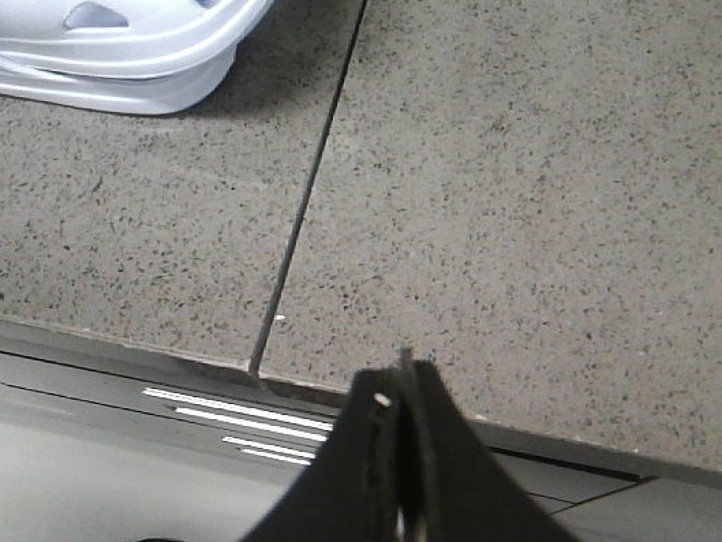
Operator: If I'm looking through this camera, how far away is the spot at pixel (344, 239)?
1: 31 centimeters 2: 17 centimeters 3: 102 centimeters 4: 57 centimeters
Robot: 1
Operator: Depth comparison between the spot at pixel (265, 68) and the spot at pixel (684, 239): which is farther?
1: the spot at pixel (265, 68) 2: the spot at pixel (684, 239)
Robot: 1
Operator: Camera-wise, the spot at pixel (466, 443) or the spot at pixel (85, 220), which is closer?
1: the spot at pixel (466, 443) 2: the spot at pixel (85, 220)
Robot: 1
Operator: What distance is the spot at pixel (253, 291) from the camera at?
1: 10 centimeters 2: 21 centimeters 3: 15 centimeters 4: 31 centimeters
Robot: 4
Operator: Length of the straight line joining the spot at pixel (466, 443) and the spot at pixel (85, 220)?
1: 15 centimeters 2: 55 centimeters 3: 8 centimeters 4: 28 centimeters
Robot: 4
